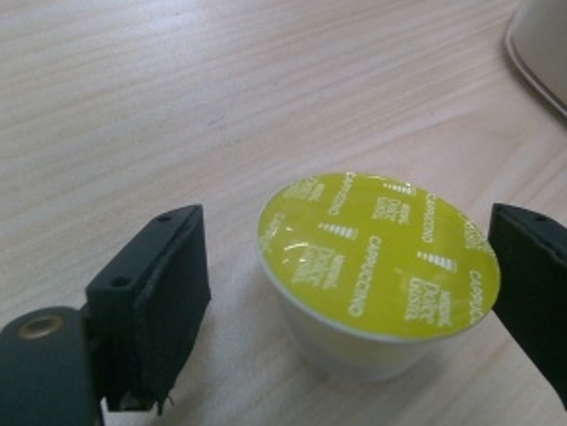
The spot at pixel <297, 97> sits 6.1 in from the camera.
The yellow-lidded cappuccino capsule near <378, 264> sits 3.4 in from the camera.
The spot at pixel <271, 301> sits 4.7 in from the camera.
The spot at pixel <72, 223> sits 4.8 in from the camera.
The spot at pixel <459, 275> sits 3.4 in from the camera.
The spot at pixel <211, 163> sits 5.4 in from the camera.
